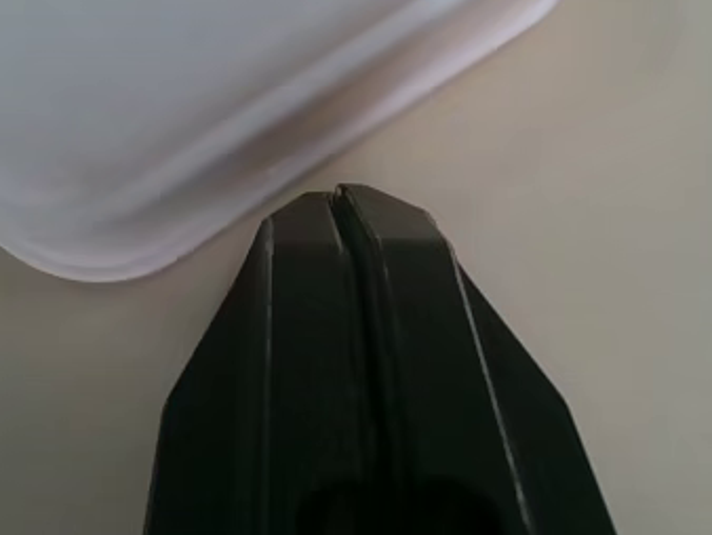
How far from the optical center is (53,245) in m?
0.08

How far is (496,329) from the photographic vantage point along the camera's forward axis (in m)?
0.07

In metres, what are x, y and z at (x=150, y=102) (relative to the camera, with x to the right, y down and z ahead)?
(-0.021, -0.017, 0.081)

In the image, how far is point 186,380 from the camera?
6.5cm

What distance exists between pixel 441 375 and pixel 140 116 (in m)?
0.04

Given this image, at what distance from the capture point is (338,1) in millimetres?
87

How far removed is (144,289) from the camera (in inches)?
3.81

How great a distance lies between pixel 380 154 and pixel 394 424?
0.159ft

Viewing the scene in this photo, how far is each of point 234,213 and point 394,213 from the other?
2.5 cm

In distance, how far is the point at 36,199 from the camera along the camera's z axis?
78 mm

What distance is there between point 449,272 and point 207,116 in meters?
0.03

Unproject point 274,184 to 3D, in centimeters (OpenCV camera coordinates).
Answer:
(-1.0, -1.0, 9.6)

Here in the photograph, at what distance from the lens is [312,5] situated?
86 millimetres

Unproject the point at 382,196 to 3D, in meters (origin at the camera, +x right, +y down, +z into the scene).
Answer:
(0.002, -0.006, 0.074)

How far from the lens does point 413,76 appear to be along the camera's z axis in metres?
0.10

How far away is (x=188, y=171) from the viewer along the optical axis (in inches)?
3.28
